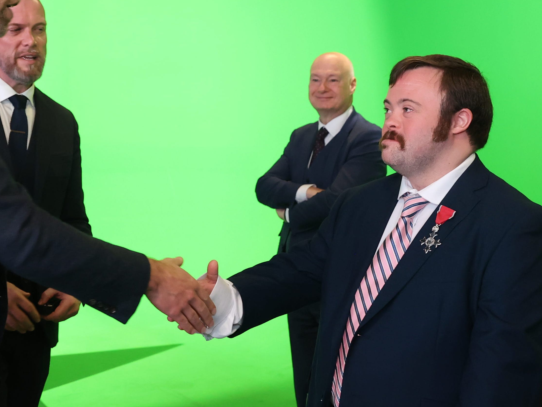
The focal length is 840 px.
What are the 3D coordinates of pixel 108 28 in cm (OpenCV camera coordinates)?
(-133, -143, 676)

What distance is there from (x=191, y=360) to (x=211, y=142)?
194 cm

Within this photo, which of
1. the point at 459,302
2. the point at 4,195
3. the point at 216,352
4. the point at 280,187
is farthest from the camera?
the point at 216,352

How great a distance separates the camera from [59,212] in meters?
2.64

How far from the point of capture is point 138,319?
21.9 feet

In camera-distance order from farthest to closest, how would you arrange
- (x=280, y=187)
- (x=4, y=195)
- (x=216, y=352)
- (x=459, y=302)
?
(x=216, y=352) → (x=280, y=187) → (x=459, y=302) → (x=4, y=195)

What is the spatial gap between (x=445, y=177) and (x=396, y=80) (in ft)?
1.03

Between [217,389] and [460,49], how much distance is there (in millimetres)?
2505

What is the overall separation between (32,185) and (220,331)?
2.55ft

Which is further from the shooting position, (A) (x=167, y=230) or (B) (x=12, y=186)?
(A) (x=167, y=230)

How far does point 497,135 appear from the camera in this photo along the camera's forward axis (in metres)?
4.79

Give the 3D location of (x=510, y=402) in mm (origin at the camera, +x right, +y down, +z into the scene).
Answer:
(505, 423, 1833)

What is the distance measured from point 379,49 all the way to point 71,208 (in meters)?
3.26

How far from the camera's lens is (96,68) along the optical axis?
6.74 metres

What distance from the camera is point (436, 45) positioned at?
201 inches

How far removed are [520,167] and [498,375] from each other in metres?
3.07

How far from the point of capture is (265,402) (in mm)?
4979

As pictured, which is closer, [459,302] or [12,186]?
[12,186]

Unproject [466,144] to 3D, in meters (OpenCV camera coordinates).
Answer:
(0.48, -0.15, 2.11)

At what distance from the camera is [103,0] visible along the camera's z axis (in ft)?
22.1

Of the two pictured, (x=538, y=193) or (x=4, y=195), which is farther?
(x=538, y=193)

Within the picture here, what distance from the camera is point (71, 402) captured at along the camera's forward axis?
15.6 feet

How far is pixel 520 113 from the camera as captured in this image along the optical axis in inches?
184
